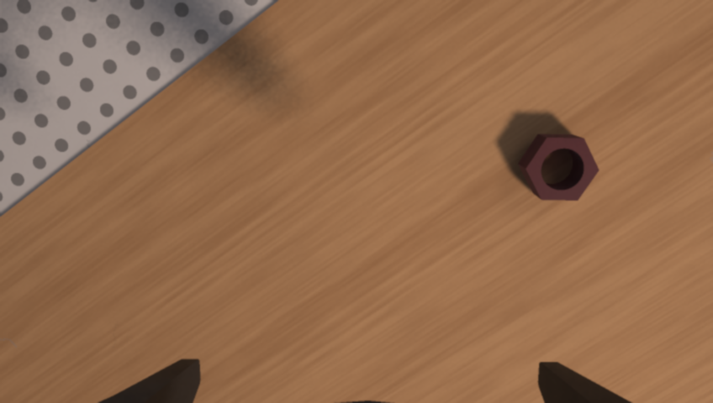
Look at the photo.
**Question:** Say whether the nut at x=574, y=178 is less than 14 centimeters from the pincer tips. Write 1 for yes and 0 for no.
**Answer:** 1

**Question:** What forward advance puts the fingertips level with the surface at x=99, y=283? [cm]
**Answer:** about 8 centimeters

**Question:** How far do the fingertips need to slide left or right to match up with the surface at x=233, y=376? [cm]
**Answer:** 5 centimeters to the left

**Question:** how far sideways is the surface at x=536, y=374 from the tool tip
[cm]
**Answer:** 6 centimeters to the right

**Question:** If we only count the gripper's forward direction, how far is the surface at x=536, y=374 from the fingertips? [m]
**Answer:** about 0.08 meters

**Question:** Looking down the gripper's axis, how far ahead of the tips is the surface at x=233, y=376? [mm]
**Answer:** about 78 millimeters

